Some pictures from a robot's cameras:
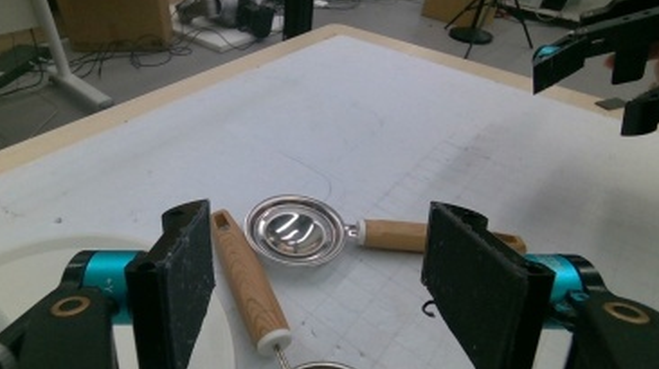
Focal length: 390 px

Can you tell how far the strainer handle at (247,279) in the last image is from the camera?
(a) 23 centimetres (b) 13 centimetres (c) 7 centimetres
a
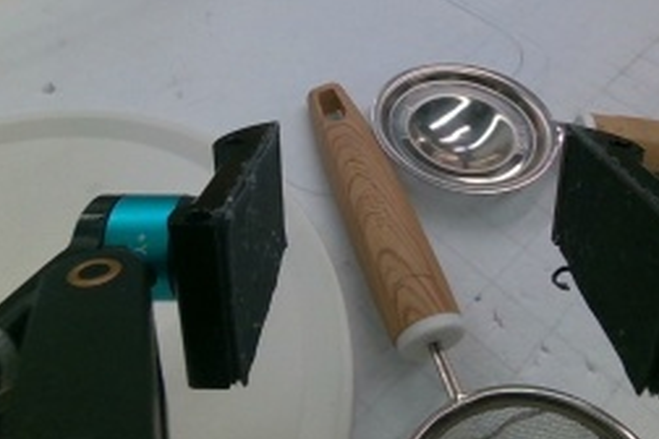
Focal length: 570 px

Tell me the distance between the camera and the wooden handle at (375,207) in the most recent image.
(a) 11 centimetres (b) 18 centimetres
b
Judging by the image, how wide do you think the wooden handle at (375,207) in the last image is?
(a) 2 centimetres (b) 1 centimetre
a
